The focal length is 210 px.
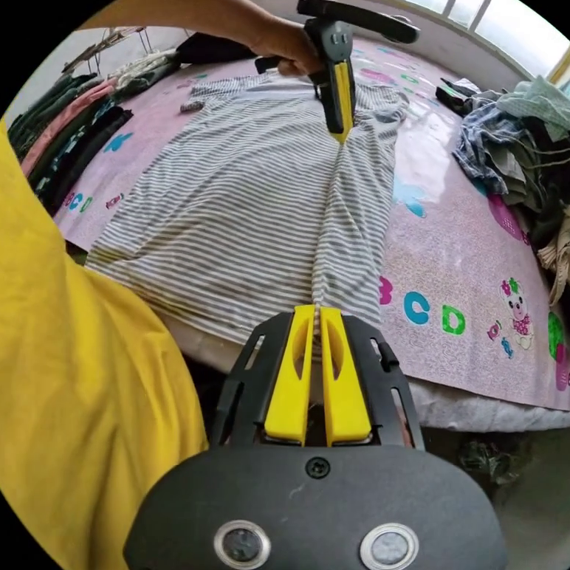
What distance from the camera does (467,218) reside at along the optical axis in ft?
0.94

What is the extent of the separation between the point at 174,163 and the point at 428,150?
523mm

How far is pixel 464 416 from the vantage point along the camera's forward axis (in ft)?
0.60

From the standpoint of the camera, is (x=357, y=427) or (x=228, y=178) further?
(x=228, y=178)

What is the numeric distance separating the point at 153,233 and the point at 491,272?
0.56 meters

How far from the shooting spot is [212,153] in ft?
1.05

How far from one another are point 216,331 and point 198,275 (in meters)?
0.07

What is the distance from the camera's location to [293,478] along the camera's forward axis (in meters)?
0.04

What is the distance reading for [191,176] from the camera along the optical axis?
303 millimetres

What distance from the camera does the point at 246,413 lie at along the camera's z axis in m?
0.06

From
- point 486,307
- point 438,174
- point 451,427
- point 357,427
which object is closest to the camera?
point 357,427

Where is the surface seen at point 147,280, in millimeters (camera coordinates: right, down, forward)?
(-181, -10, 243)

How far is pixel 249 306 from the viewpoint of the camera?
23.6cm

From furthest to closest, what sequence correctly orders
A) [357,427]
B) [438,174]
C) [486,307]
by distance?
[438,174]
[486,307]
[357,427]

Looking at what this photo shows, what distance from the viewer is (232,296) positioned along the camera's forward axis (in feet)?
0.78

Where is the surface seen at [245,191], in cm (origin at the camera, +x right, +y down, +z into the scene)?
(-5.7, -13.1, 27.7)

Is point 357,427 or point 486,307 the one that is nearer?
point 357,427

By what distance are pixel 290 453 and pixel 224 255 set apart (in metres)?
0.24

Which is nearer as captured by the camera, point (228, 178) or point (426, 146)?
point (228, 178)

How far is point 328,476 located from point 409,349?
0.756 ft

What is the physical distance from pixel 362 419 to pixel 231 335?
191mm

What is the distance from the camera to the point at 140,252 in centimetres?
26.6

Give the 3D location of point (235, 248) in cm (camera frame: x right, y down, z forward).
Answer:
(-6.1, -4.6, 25.5)
